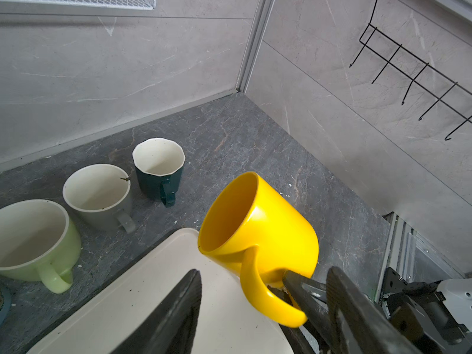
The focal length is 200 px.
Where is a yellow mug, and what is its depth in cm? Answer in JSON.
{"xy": [257, 236], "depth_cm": 14.8}
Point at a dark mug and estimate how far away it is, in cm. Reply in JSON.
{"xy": [159, 157], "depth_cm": 38.9}
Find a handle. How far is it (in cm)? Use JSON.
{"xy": [271, 306], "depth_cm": 12.2}
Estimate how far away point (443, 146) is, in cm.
53.5
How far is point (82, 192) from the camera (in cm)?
31.1
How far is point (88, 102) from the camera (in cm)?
42.8
